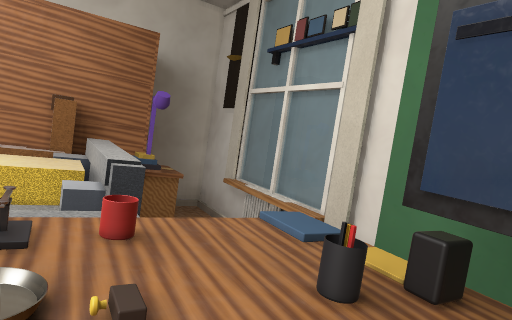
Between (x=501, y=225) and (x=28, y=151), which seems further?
(x=28, y=151)

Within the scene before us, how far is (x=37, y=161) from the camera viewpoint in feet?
7.098

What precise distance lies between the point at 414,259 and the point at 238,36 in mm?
3768

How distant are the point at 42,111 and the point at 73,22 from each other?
2.712 feet

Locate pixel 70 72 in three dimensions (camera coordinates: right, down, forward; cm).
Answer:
(-165.2, -77.9, 301.6)

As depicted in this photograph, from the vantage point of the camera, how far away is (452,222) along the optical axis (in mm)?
1782

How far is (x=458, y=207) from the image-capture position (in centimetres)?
74.3

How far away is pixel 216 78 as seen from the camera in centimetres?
460.7

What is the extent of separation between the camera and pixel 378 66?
90.02 inches

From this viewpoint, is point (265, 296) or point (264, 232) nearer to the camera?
point (265, 296)

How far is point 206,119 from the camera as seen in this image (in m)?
4.628

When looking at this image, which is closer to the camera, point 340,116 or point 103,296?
point 103,296

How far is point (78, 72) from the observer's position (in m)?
3.048

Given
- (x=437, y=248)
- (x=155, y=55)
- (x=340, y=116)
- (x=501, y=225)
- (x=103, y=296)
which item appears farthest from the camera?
(x=155, y=55)

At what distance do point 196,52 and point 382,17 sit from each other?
2792 mm

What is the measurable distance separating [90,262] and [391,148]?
6.188 ft

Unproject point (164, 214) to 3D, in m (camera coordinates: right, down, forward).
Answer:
(-0.870, 0.518, 3.220)

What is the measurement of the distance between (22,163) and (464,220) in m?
2.249

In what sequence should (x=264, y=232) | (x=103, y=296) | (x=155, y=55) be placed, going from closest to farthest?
(x=103, y=296) → (x=264, y=232) → (x=155, y=55)

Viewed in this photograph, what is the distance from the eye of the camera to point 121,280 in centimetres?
66.7

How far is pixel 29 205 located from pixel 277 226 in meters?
1.561

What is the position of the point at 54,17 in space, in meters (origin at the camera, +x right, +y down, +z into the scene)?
(-1.726, -1.220, 2.901)

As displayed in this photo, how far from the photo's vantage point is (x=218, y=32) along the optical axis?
454.4cm
